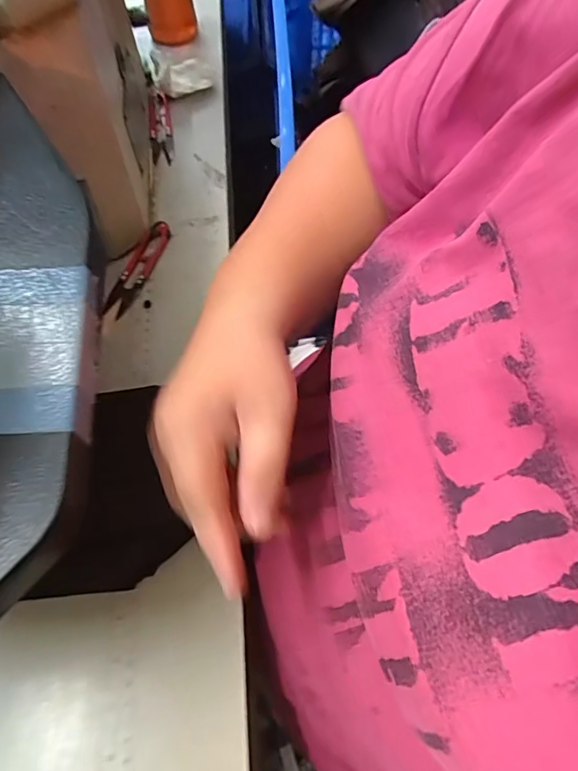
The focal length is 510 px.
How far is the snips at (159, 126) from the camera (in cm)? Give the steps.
Edges: (152, 87), (156, 163)
True size ≈ 8.1 cm
Size in pixels = √((156 - 152)² + (163 - 87)²) = 76 px
Distance from the camera = focal length · true size / size in pixels = 510 · 8.1 / 76 = 54.4 cm
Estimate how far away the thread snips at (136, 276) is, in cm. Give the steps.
Edges: (167, 223), (114, 318)
True size ≈ 9.7 cm
Size in pixels = √((167 - 114)² + (318 - 223)²) = 109 px
Distance from the camera = focal length · true size / size in pixels = 510 · 9.7 / 109 = 45.4 cm
